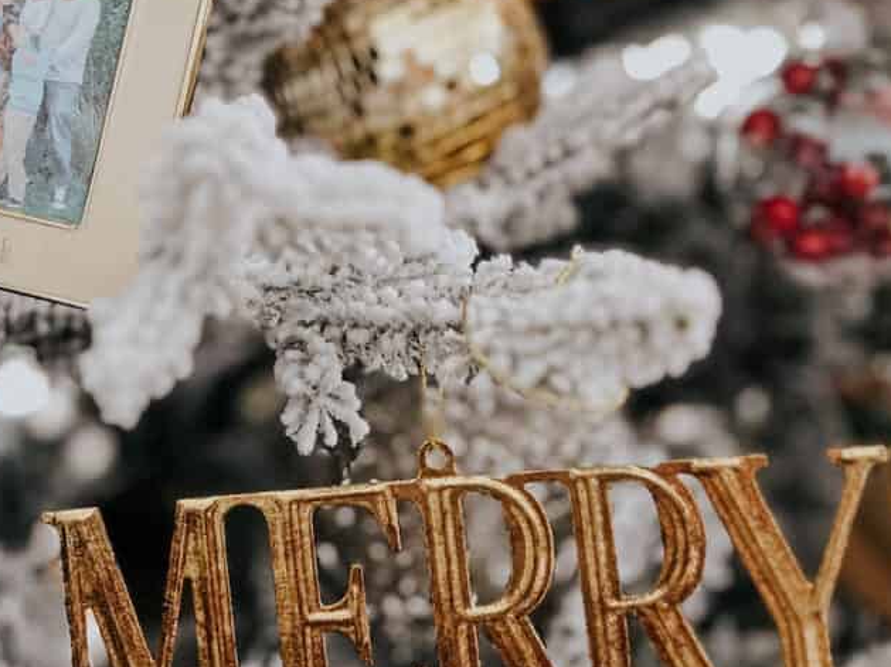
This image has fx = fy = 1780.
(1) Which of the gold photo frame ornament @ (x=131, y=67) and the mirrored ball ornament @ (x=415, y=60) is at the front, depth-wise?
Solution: gold photo frame ornament
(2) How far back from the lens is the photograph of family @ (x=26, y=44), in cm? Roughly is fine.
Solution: 33
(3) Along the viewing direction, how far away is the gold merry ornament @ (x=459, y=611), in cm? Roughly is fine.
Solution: 34
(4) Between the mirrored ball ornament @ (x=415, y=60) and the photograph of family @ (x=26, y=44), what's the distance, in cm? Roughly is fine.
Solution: 11
